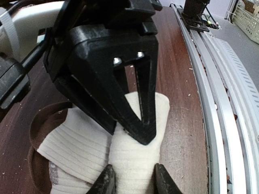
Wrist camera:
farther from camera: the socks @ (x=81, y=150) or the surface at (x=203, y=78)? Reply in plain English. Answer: Of the socks @ (x=81, y=150) and the surface at (x=203, y=78), the one farther from the camera is the surface at (x=203, y=78).
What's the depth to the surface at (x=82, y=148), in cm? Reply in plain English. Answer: From the lens, the surface at (x=82, y=148) is about 11.2 centimetres away.
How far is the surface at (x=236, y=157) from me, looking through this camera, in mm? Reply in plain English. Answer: The range from the camera to the surface at (x=236, y=157) is 115 millimetres.
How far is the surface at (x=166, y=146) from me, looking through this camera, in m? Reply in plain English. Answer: The surface at (x=166, y=146) has a depth from the camera of 0.126 metres.
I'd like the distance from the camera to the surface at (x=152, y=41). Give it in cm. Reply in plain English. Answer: In camera coordinates, the surface at (x=152, y=41) has a depth of 8.7 centimetres.
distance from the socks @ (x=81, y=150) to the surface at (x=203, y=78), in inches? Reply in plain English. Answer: A string stretched from the socks @ (x=81, y=150) to the surface at (x=203, y=78) would measure 7.5 inches.
